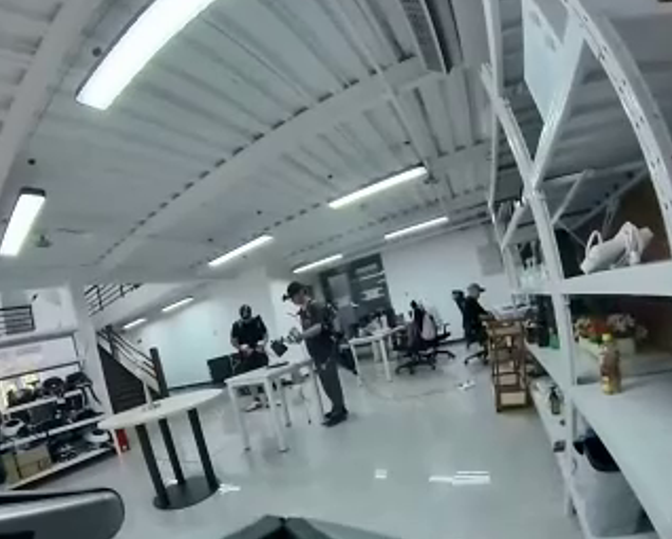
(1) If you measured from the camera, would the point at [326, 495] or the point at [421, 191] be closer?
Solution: point at [326, 495]
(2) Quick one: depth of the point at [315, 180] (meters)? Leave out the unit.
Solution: 4.23
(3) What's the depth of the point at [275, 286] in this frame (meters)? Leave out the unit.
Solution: 4.64
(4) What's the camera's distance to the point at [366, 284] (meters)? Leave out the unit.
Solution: 5.05
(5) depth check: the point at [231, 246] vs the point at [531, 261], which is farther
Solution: point at [231, 246]
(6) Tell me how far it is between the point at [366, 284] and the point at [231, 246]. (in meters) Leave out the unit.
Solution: 2.14
